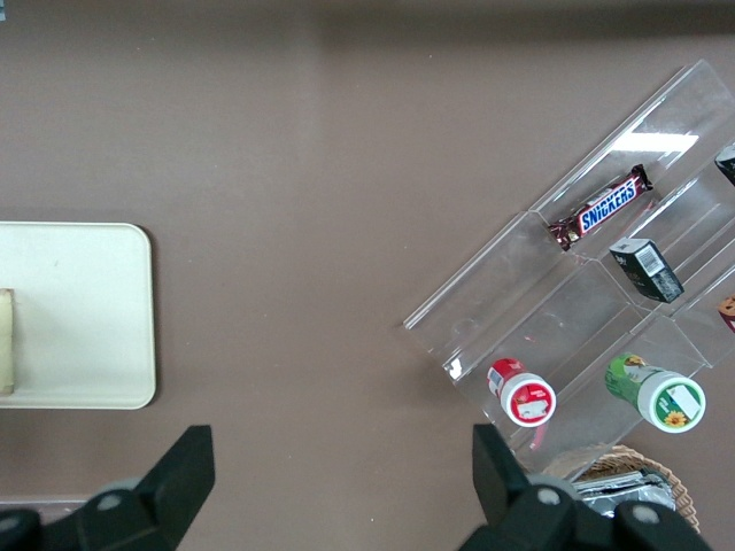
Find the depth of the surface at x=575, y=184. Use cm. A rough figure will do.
60 centimetres.
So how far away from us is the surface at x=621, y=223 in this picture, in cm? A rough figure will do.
Somewhere near 59 centimetres.
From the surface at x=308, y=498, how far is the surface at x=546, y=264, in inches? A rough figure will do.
About 18 inches.
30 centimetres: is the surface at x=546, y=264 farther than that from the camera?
Yes.
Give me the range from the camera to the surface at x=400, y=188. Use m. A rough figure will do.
Its depth is about 0.60 metres.
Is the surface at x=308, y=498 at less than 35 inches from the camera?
Yes.
